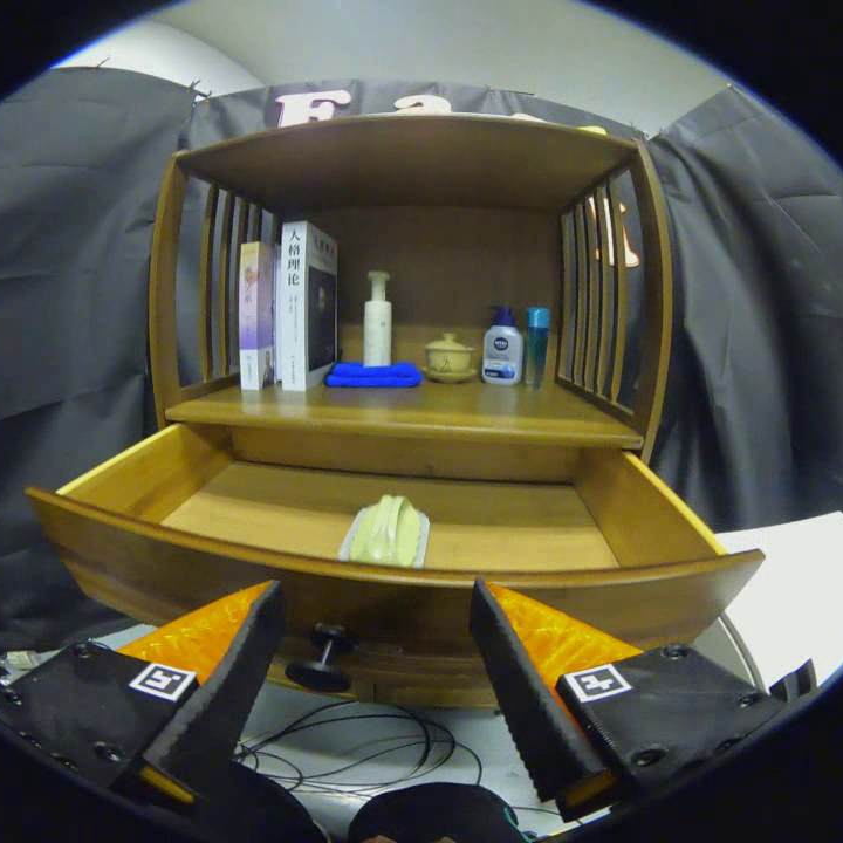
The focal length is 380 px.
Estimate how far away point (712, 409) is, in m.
0.732
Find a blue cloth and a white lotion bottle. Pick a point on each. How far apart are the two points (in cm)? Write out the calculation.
Blue cloth: pixel (349, 372), depth ≈ 53.2 cm
White lotion bottle: pixel (381, 308), depth ≈ 55.9 cm
Difference across the image ≈ 13.0 cm
Depth difference = 55.9 - 53.2 = 2.7 cm
Distance = sqrt(difference across the image^2 + depth difference^2) = sqrt(13.0^2 + 2.7^2) = 13.3 cm
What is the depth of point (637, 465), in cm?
29.8
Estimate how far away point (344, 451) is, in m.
0.498
